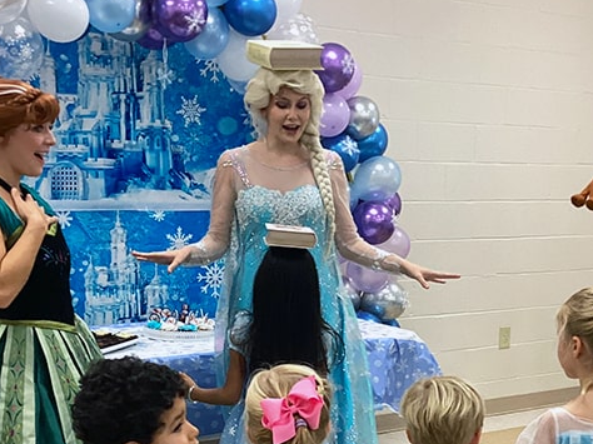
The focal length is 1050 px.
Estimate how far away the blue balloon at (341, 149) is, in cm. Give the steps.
Endpoints: (324, 138), (353, 169)
Actual size ≈ 17.2 cm
Apparent size = sqrt((353 - 324)^2 + (169 - 138)^2) = 42 px
Depth = focal length * actual size / apparent size = 1050 * 17.2 / 42 = 430.0 cm
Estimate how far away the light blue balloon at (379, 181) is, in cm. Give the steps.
Endpoints: (353, 178), (401, 178)
Actual size ≈ 19.9 cm
Apparent size = 401 - 353 = 48 px
Depth = focal length * actual size / apparent size = 1050 * 19.9 / 48 = 435.3 cm
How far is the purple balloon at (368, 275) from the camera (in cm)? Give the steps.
Endpoints: (344, 268), (389, 281)
Actual size ≈ 19.5 cm
Apparent size = sqrt((389 - 344)^2 + (281 - 268)^2) = 47 px
Depth = focal length * actual size / apparent size = 1050 * 19.5 / 47 = 435.6 cm
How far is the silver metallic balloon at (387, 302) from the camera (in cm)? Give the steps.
Endpoints: (360, 302), (409, 302)
Actual size ≈ 20.2 cm
Apparent size = 409 - 360 = 49 px
Depth = focal length * actual size / apparent size = 1050 * 20.2 / 49 = 432.9 cm
